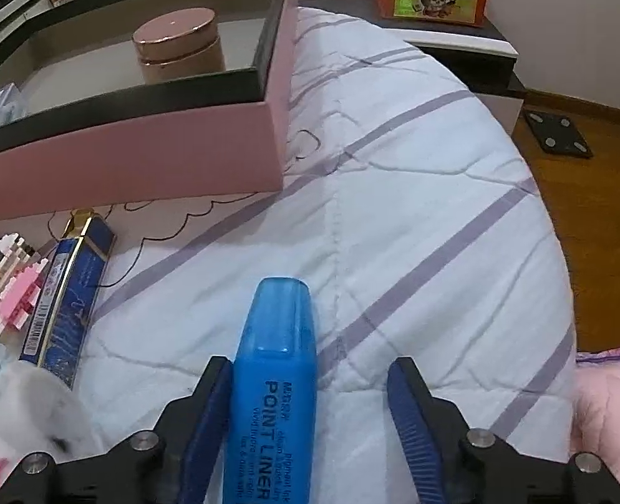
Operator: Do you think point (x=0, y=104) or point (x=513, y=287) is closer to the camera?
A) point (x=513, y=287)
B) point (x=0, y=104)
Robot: A) point (x=513, y=287)
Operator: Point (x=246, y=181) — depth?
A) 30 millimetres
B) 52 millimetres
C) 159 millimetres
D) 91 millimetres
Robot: C) 159 millimetres
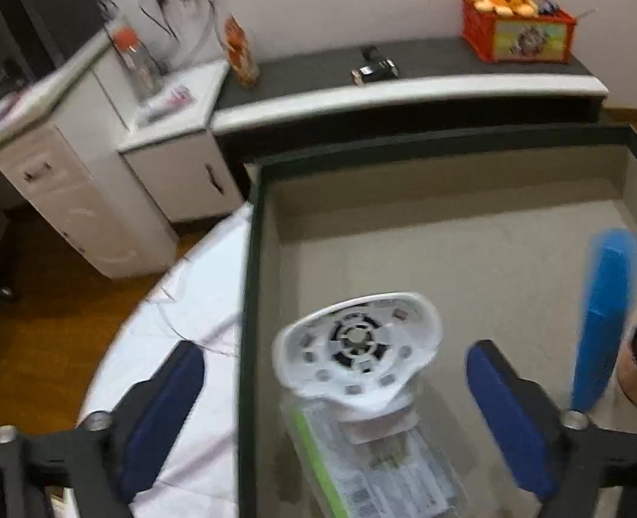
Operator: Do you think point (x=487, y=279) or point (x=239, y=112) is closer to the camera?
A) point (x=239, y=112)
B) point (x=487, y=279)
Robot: B) point (x=487, y=279)
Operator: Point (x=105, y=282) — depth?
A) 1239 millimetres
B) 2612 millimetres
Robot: A) 1239 millimetres
